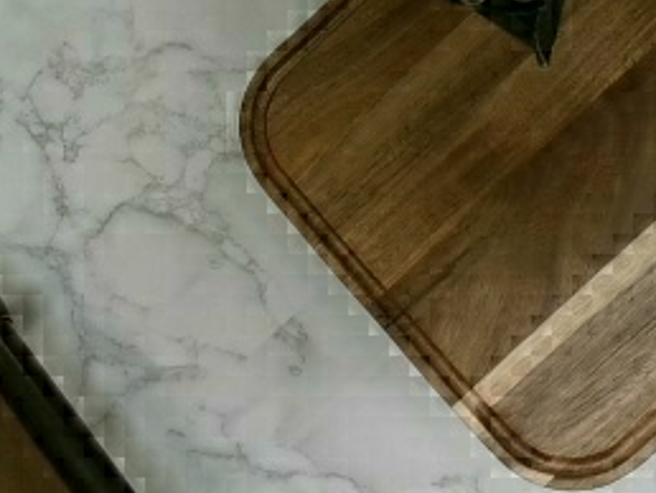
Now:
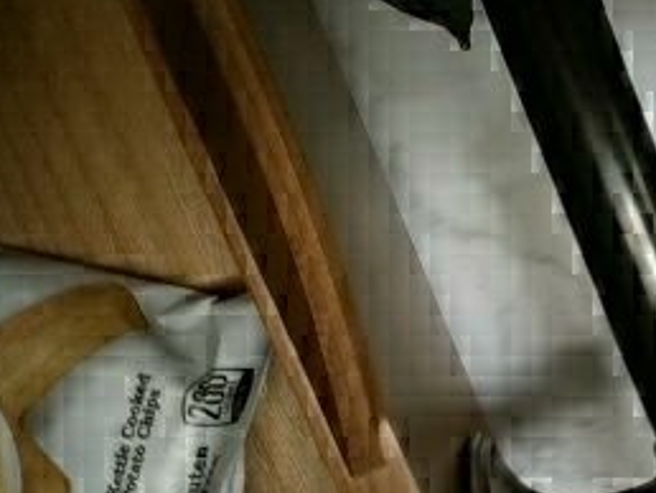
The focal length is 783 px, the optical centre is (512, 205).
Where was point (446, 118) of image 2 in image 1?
[258, 423]
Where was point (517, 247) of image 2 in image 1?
[313, 475]
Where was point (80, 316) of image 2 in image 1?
out of view
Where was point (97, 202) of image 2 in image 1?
out of view
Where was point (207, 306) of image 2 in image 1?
out of view
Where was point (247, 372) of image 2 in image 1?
out of view
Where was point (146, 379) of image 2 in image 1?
out of view
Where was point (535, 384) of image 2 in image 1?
out of view
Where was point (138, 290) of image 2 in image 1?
out of view
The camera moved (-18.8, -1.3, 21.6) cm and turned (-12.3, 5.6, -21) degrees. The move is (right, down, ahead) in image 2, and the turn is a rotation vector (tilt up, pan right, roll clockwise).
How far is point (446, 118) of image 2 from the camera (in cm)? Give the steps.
Match in image 1: (258, 423)
Lens distortion: small
With the camera's turn undone = (258, 423) rotated by (12.3, -5.6, 21) degrees = (146, 138)
Shift in x = 146 − 446 = -300 px
Pixels from centre = 146 − 512 = -366 px
Depth = (focal length × move right − pixels from centre × move ahead) ÷ shift = (783 × (-18.8) − (-366) × 21.6) ÷ (-300) = (-14720.4 − (-7905.6)) ÷ (-300) = -6814.8 ÷ (-300) = 22.7 cm
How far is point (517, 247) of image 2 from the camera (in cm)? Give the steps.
Match in image 1: (313, 475)
Lens distortion: small
With the camera's turn undone = (313, 475) rotated by (12.3, -5.6, 21) degrees = (186, 206)
Shift in x = 186 − 517 = -331 px
Pixels from centre = 186 − 512 = -326 px
Depth = (focal length × move right − pixels from centre × move ahead) ÷ shift = (783 × (-18.8) − (-326) × 21.6) ÷ (-331) = (-14720.4 − (-7041.6)) ÷ (-331) = -7678.8 ÷ (-331) = 23.2 cm
